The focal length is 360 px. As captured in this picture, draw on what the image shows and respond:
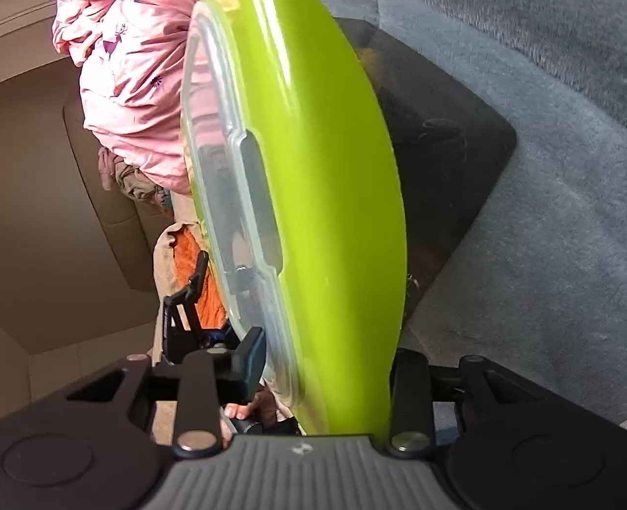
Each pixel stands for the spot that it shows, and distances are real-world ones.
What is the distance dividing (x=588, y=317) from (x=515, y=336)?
0.062m

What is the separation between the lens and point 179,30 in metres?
0.565

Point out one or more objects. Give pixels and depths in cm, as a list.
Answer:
- green lidded box (316,192): 7.2 cm

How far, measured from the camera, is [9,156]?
63.17 inches

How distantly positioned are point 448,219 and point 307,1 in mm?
207

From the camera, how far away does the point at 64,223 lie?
7.238ft

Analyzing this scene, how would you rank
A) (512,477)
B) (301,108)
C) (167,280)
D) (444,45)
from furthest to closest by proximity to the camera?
1. (167,280)
2. (444,45)
3. (301,108)
4. (512,477)

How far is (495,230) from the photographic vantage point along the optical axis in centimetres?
20.9

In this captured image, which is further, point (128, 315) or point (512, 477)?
point (128, 315)

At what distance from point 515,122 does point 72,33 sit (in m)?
1.009

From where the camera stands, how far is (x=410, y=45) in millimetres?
220

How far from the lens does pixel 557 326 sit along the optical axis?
17.7 centimetres

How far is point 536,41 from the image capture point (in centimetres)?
13.0

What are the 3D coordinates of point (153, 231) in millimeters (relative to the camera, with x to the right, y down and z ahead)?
(-1202, -182, 2549)

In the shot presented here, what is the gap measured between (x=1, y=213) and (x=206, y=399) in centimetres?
281.7

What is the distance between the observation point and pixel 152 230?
99.79 inches

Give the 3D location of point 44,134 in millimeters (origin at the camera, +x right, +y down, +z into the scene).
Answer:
(-1618, -730, 1652)
